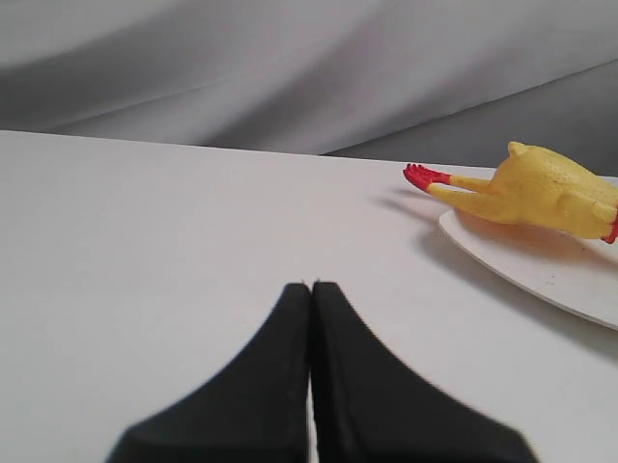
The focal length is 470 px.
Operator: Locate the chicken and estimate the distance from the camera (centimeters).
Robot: (541, 188), 43 cm
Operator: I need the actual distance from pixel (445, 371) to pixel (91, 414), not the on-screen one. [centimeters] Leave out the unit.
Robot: 22
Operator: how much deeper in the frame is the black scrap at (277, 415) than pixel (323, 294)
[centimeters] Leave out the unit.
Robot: Not in this picture.
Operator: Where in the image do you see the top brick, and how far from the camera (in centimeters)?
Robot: Not visible.
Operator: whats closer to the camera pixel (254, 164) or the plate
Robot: plate
